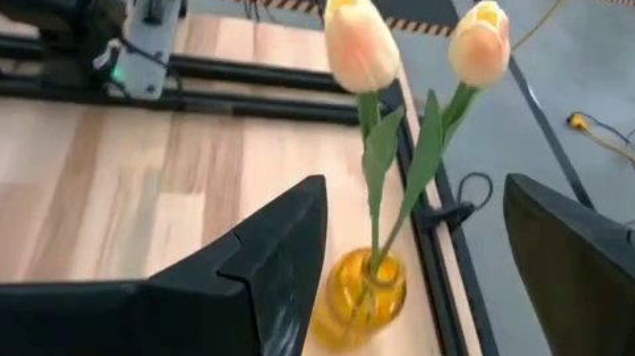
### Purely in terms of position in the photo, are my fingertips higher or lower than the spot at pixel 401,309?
The fingertips are higher in the photo.

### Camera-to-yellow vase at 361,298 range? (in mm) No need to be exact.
I'd estimate 328 millimeters.

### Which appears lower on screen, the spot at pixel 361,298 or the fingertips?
The spot at pixel 361,298 is lower in the photo.

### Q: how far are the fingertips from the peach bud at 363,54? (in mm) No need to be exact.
Looks like 87 millimeters.

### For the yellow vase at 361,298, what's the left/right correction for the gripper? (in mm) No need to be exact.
Approximately 23 millimeters left.

